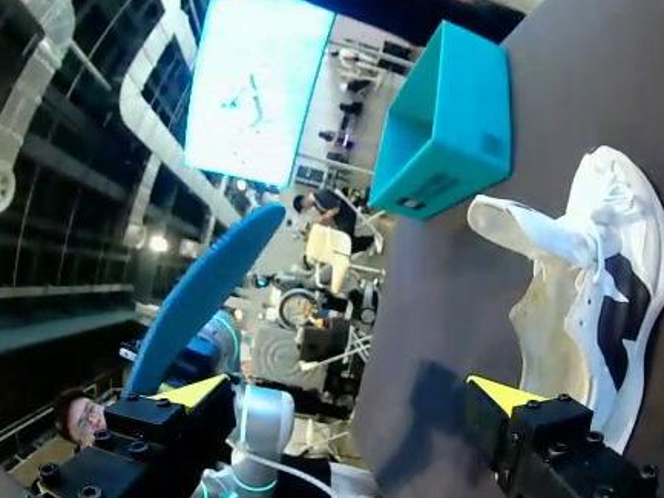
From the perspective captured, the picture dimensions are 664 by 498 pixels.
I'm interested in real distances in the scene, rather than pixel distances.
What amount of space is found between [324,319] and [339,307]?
0.68 m

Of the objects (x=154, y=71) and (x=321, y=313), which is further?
(x=154, y=71)

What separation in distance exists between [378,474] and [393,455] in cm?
9.4

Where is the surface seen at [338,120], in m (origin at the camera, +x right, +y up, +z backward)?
(0.110, 2.804, -6.641)

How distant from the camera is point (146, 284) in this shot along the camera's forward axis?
6.07 m

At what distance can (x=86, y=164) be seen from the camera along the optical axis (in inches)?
150.54

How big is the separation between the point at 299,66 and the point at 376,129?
16.052 ft

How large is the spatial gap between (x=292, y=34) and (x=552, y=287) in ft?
5.07

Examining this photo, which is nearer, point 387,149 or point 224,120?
point 387,149

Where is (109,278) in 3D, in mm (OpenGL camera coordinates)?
(-4144, -482, -4960)

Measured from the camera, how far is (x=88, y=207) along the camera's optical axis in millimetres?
4113

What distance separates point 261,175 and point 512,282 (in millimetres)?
1546

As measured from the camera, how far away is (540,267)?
0.21 meters

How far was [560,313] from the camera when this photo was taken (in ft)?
0.66

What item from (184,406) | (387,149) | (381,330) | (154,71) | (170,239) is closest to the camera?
(184,406)

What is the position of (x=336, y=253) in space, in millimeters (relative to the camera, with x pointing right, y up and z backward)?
(44, -44, -3126)

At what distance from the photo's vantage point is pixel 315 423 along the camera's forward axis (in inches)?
139.02

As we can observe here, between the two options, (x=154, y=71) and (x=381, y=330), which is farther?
(x=154, y=71)

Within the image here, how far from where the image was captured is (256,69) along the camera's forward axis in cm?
139.2

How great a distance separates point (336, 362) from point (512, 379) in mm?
2863

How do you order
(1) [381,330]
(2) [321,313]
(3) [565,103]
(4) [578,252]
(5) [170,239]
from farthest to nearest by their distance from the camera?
(5) [170,239] → (2) [321,313] → (1) [381,330] → (3) [565,103] → (4) [578,252]

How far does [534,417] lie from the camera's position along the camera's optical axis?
62 millimetres

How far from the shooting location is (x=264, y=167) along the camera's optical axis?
1698mm
